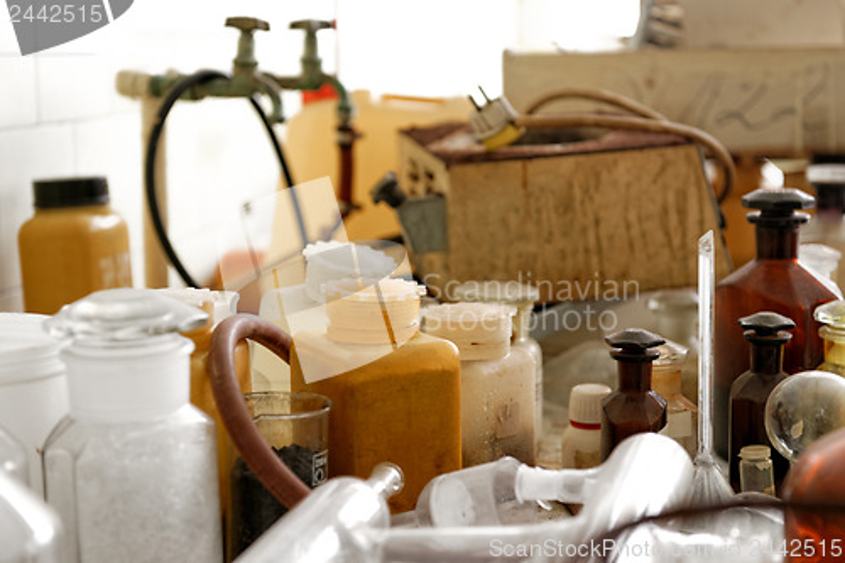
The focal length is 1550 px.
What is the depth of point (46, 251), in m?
1.25
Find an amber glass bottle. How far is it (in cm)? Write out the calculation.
Position in the image: (757, 391)
Endpoints: (739, 491), (768, 311)
Size in the image = sqrt((768 - 739)**2 + (491 - 311)**2) = 182 px
Physical size ~ 13.7 cm
Depth = focal length * physical size / size in the image = 1550 * 13.7 / 182 = 116.7 cm
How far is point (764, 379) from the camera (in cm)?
117.8
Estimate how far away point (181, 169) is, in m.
1.77
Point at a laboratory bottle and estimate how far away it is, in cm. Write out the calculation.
Position in the image: (768, 293)
Endpoints: (724, 455), (795, 191)
Size in the image = sqrt((795 - 724)**2 + (455 - 191)**2) = 273 px
Physical size ~ 22.0 cm
Depth = focal length * physical size / size in the image = 1550 * 22.0 / 273 = 124.9 cm
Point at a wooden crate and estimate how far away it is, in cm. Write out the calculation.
Position in the image: (565, 212)
Endpoints: (409, 195), (717, 225)
Size in the image = sqrt((717 - 409)**2 + (225 - 195)**2) = 309 px
Physical size ~ 29.9 cm
Depth = focal length * physical size / size in the image = 1550 * 29.9 / 309 = 150.0 cm
